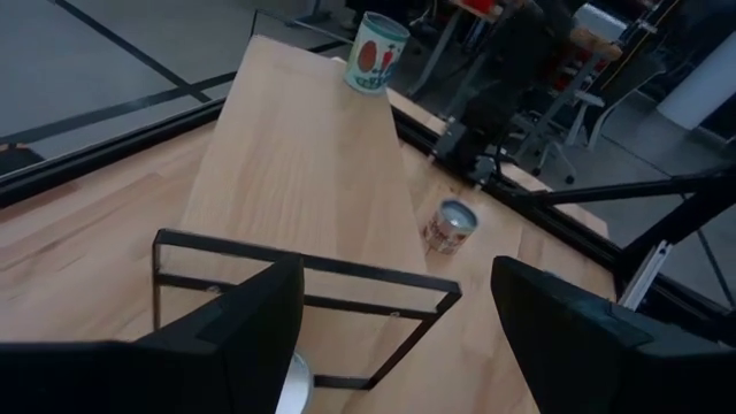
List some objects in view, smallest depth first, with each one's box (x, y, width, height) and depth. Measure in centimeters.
- white round container: [276, 352, 37, 62]; 26.4 cm
- white cup with fruit print: [344, 12, 65, 82]; 46.6 cm
- small tin can: [422, 199, 55, 55]; 54.4 cm
- office chair: [515, 54, 151, 130]; 291.9 cm

